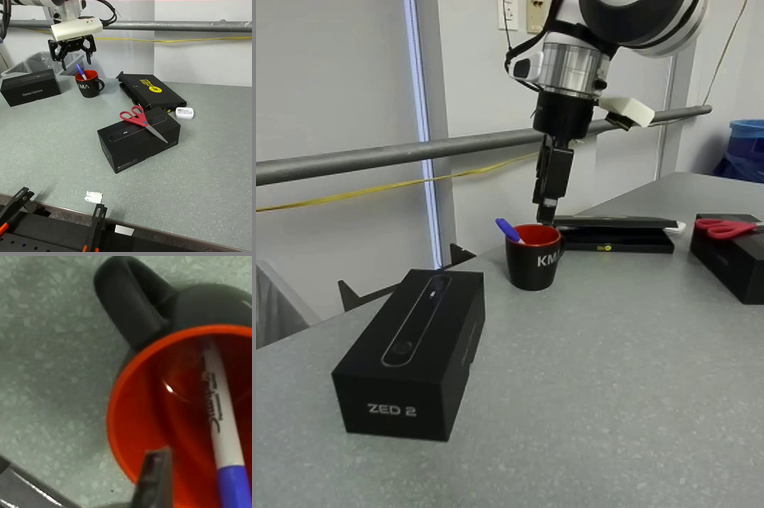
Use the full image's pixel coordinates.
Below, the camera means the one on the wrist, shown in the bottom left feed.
Not the pixel distance, the real one: how far is point 248,485 from point 76,433? Give it in centimeters. Return JSON.

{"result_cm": 13.0}

depth from camera for point 39,459
Give it in centimeters. Return JSON.

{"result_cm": 32.5}

What's the camera depth reading for point 234,486? Give it in centimeters. Return JSON.

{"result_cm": 20.9}

Taking depth into account, what's the distance between point 39,459 and point 101,274? Give it in centimeters. Return JSON.

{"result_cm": 15.2}

Out of point 244,395 and point 101,274, which one is the farther away? Return JSON.

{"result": "point 244,395"}

How far away from the viewer does point 248,485 sit? Give it in centimeters. Return JSON.

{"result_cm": 21.2}

Tell me the distance from the viewpoint to point 24,466. Give it in centimeters. Return JSON.

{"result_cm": 32.9}

